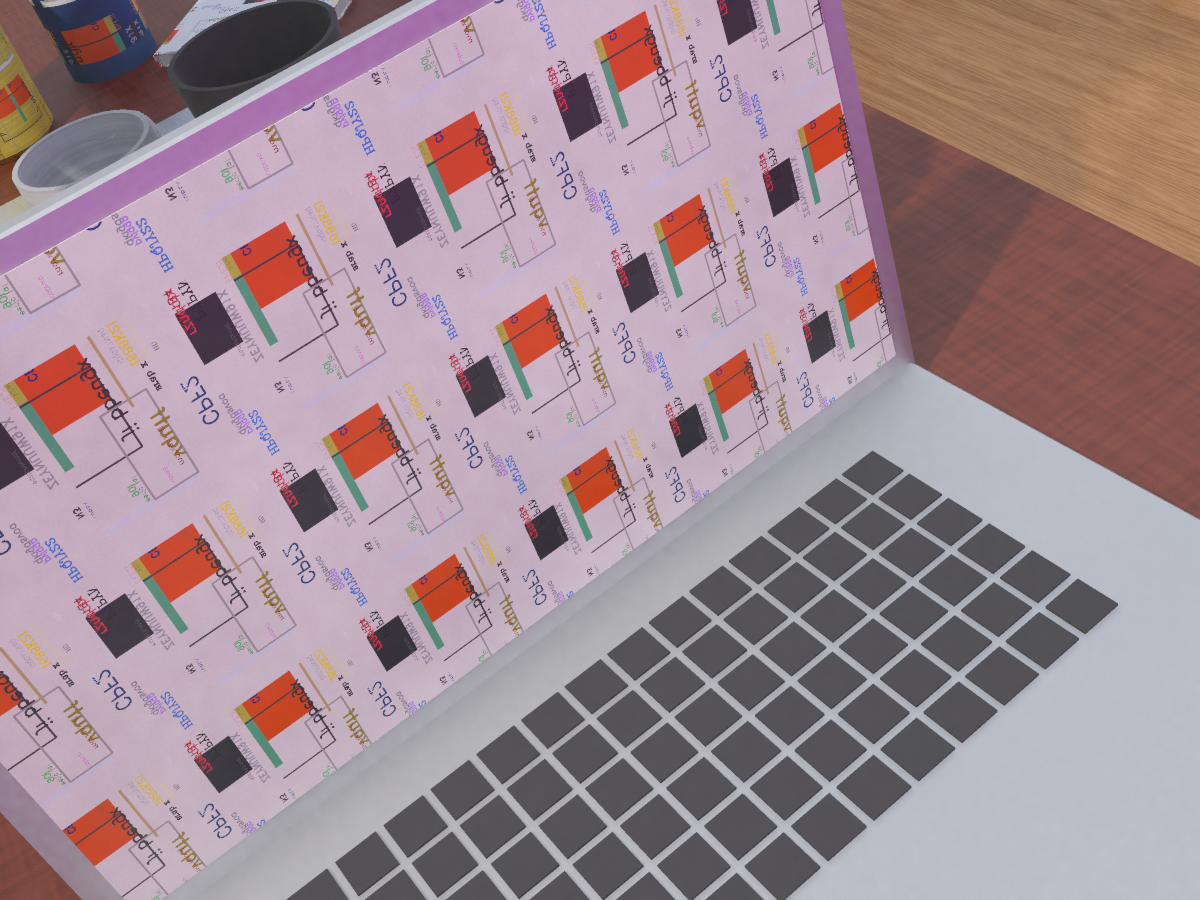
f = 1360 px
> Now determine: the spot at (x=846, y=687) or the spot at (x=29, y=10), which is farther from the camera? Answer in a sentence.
It's the spot at (x=29, y=10).
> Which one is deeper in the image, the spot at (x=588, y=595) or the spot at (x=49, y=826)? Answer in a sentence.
The spot at (x=588, y=595) is further away.
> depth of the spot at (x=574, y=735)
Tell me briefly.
Approximately 456 millimetres.
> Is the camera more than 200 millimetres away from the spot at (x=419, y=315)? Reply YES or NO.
YES.
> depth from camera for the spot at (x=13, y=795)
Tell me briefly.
Estimated at 396 millimetres.
